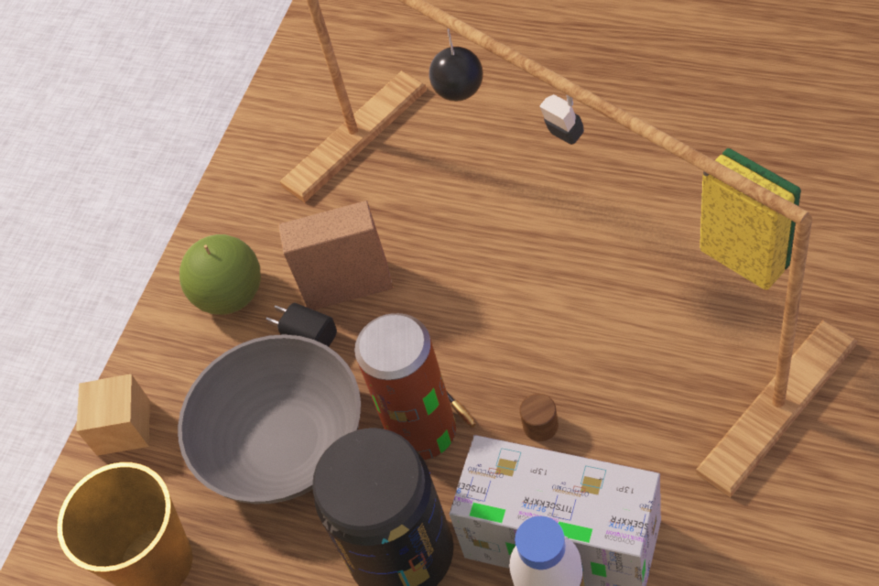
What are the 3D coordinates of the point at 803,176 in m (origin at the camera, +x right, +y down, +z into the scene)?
(0.303, -0.097, 1.073)

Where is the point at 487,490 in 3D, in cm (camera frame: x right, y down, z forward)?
(3.3, 13.4, 87.2)

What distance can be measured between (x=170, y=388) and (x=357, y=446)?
26.4 centimetres

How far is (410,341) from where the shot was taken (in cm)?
88.3

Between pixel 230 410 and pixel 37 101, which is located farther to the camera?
pixel 37 101

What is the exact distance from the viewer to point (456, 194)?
3.667 ft

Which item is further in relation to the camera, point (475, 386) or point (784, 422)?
point (475, 386)

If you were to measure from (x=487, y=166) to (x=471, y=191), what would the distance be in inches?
1.20

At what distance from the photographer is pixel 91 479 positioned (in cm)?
91.6

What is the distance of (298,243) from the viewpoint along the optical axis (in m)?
1.005

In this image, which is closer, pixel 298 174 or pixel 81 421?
pixel 81 421

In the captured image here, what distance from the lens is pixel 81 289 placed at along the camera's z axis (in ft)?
6.677

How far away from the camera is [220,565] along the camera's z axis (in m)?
0.960

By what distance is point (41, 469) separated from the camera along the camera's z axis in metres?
1.865

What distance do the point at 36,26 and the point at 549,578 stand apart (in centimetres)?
191.4

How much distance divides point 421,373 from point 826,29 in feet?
1.764

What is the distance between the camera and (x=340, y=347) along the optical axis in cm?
104.9
